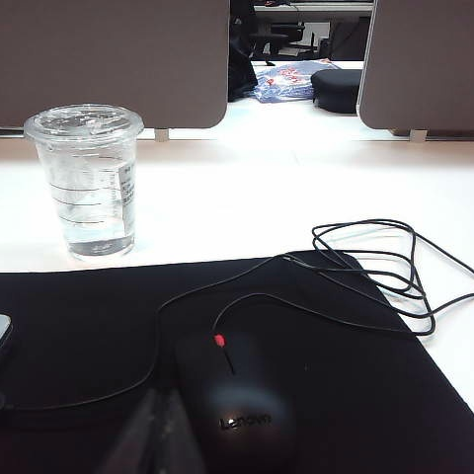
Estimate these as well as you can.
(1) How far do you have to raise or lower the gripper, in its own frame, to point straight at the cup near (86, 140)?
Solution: 0.037 m down
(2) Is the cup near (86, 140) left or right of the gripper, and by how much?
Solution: 0.090 m to the left
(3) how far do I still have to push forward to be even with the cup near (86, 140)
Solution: 0.270 m
